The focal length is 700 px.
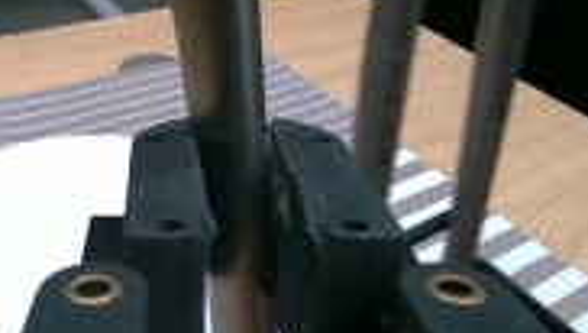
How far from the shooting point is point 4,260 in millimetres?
300

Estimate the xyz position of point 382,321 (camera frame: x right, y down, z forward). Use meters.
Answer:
(0.009, 0.017, 0.080)

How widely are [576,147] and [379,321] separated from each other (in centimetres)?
45.3

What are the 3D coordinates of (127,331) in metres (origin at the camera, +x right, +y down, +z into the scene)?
(-0.015, 0.015, 0.063)

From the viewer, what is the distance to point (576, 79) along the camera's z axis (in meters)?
1.270

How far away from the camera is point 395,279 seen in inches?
3.13

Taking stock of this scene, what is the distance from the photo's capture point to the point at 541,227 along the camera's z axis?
41.5cm

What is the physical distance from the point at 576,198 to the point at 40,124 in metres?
0.318

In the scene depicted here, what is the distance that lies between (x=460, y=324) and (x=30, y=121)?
36.9cm

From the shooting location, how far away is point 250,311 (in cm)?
10.1

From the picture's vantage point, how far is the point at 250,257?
99mm

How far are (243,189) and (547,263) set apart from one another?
32.5 cm

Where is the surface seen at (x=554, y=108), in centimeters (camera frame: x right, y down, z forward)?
(18.1, -4.2, 54.1)

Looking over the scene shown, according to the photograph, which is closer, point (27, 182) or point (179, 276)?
point (179, 276)

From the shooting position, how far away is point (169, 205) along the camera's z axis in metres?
0.081

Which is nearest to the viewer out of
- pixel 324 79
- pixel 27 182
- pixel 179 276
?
pixel 179 276

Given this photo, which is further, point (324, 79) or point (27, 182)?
point (324, 79)

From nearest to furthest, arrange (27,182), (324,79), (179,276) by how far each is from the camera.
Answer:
(179,276) → (27,182) → (324,79)

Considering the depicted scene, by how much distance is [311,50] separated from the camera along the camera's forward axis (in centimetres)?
54.0

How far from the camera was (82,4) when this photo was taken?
6.285ft

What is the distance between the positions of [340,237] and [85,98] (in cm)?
37.8

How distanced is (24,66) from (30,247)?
0.180 metres
